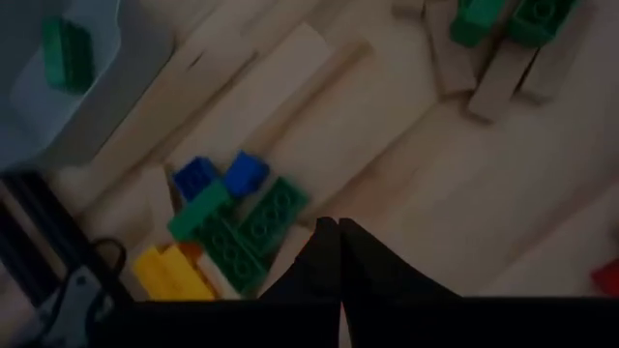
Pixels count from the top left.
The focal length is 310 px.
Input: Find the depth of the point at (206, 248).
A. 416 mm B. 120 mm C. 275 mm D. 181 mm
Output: C.
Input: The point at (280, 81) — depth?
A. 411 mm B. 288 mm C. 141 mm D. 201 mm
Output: B.
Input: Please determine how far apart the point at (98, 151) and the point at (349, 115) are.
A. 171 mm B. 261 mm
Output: B.
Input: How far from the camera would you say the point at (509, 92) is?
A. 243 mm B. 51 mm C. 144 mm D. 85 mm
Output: A.
